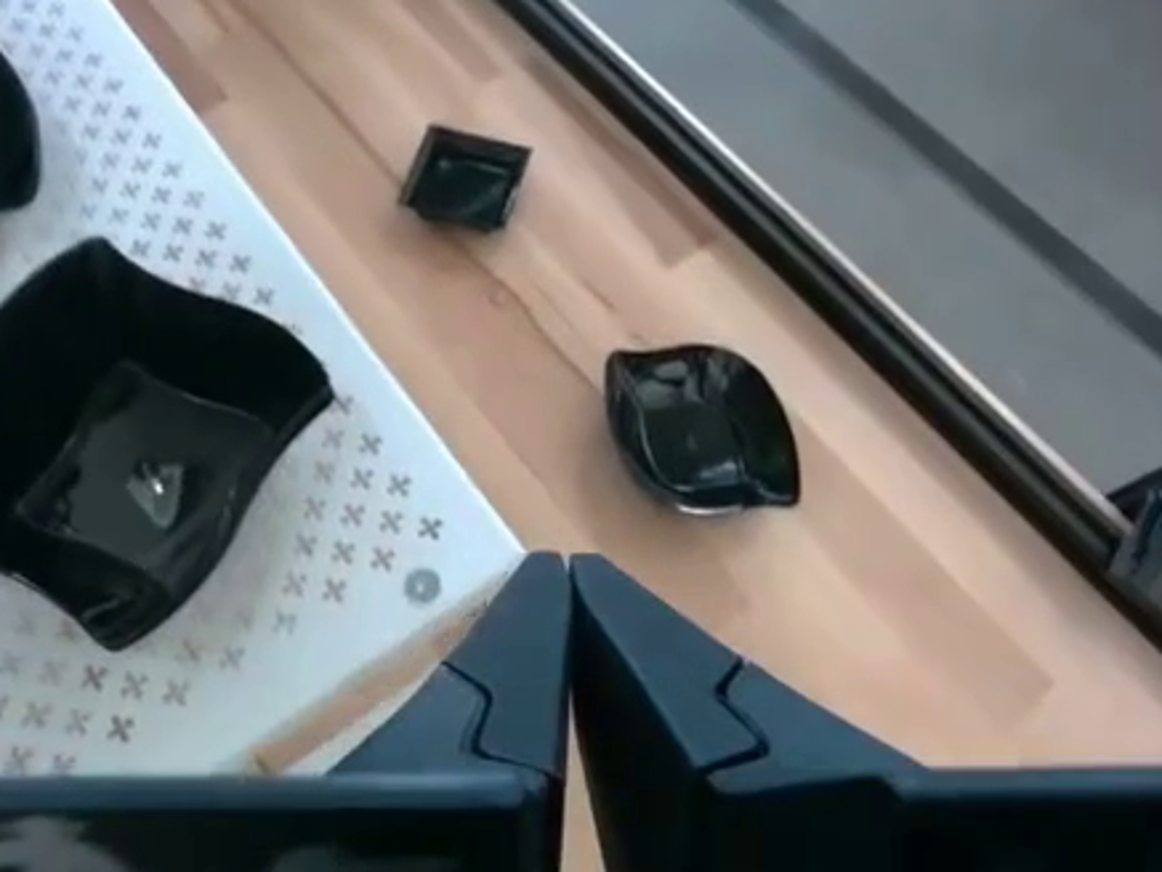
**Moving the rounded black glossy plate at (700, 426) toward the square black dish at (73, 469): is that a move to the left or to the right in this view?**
left

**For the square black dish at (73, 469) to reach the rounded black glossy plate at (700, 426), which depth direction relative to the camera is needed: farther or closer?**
farther

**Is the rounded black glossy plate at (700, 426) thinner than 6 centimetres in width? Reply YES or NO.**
NO

